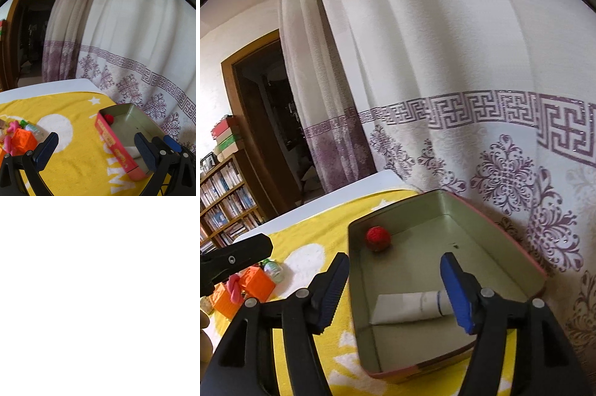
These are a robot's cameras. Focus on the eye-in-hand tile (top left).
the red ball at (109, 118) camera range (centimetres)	29.1
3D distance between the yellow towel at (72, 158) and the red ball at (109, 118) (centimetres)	16.6
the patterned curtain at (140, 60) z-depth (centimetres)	37.7
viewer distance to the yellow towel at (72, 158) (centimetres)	19.2
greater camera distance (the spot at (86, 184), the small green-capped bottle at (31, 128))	small green-capped bottle at (31, 128)
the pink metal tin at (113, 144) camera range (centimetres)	22.0
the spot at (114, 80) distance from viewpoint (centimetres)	45.3
